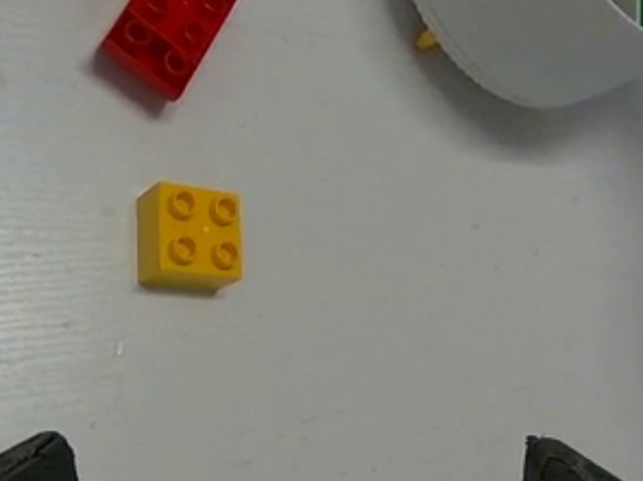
- camera range to the point at 184,62: 314 mm
- closest between the point at 561,40 and the point at 62,227: The point at 62,227
- the point at 495,114 depth value: 437 mm
- camera depth of the point at 251,442: 310 mm
- the point at 474,25 camera depth: 380 mm
- depth at the point at 22,168: 290 mm
- spatial distance the point at 184,62 to the point at 474,25: 134 mm
